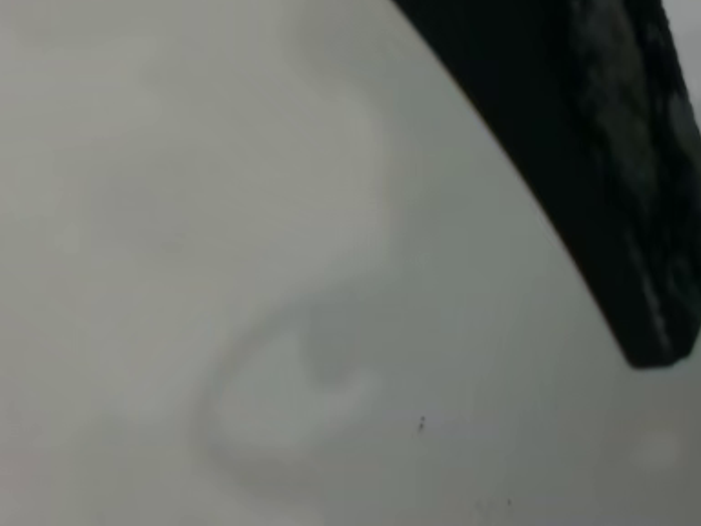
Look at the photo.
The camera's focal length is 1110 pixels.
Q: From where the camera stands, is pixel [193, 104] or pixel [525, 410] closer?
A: pixel [525, 410]
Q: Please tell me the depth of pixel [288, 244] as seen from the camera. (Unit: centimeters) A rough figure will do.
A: 32
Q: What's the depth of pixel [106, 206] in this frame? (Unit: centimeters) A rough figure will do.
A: 34
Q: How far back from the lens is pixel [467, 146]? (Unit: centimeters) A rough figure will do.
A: 32
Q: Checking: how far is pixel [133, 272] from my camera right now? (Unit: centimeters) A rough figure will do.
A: 32
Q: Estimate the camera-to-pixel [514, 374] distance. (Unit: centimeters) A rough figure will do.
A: 29
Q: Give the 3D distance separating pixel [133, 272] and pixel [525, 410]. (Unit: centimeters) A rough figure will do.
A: 12
